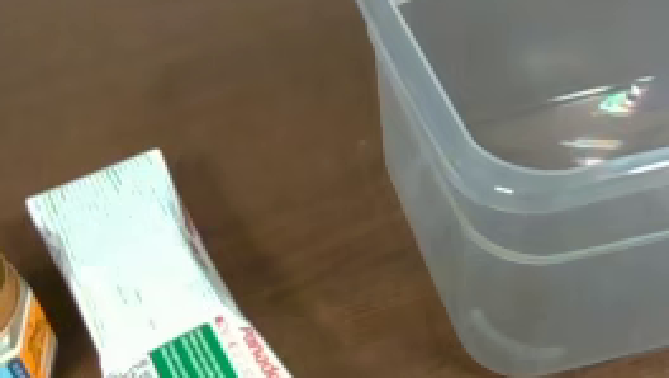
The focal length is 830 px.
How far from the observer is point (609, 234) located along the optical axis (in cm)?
20.4

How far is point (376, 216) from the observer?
308 millimetres

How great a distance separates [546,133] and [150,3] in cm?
21.0

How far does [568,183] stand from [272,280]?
0.435 feet

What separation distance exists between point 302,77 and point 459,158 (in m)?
0.186

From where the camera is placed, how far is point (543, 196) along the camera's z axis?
187mm

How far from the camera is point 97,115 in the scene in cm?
35.8

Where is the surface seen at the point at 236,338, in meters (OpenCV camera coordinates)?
(-0.028, 0.042, 0.238)

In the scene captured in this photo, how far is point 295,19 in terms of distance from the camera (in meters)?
0.396

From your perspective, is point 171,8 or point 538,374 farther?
point 171,8

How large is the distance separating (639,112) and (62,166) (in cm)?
23.8

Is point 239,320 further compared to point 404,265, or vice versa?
point 404,265

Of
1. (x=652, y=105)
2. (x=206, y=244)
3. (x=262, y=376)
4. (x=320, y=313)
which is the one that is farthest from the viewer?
(x=652, y=105)

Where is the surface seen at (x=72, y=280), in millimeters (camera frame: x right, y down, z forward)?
(-82, 28, 259)

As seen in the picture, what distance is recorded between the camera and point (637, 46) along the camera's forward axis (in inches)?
13.06

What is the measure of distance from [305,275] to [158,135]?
9.9cm

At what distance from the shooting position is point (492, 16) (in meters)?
0.300

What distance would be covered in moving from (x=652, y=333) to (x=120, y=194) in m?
0.176

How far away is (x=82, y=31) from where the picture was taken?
0.401m

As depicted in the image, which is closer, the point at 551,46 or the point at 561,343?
the point at 561,343

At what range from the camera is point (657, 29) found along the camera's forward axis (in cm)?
32.7

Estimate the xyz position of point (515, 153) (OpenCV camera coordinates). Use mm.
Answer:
(71, -14, 326)

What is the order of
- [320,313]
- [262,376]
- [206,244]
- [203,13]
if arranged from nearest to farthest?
[262,376] < [320,313] < [206,244] < [203,13]
